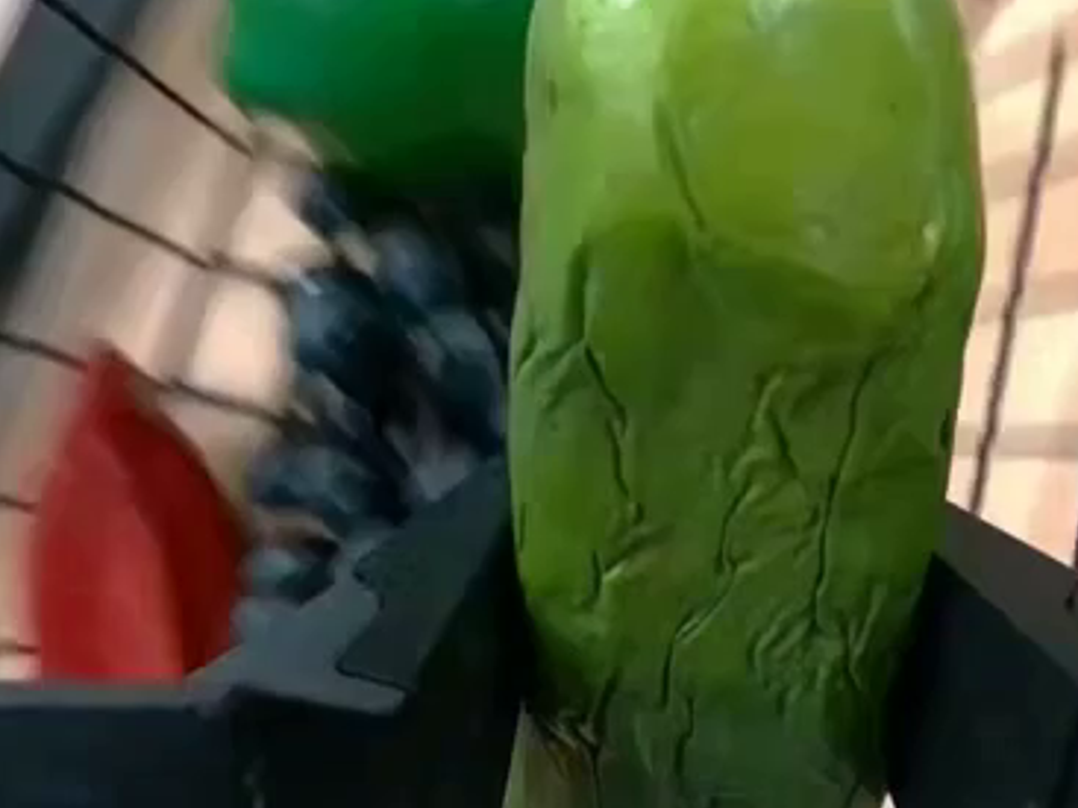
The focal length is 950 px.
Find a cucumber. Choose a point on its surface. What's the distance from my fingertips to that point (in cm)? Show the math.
Where the fingertips would meet: at (699, 500), depth ≈ 11.0 cm
Cucumber: at (753, 221), depth ≈ 6.5 cm
Ahead = object depth - fingertip depth = 6.5 - 11.0 = -4.5 cm
Right of the fingertips ≈ 0.0 cm
Down from the fingertips ≈ -2.7 cm
Straight-line distance = sqrt(ahead^2 + right^2 + down^2) = sqrt((-4.5)^2 + 0.0^2 + (-2.7)^2) = 5.2 cm
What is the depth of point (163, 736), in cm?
3.4
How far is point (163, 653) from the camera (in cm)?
19.2
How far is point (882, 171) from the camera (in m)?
0.07
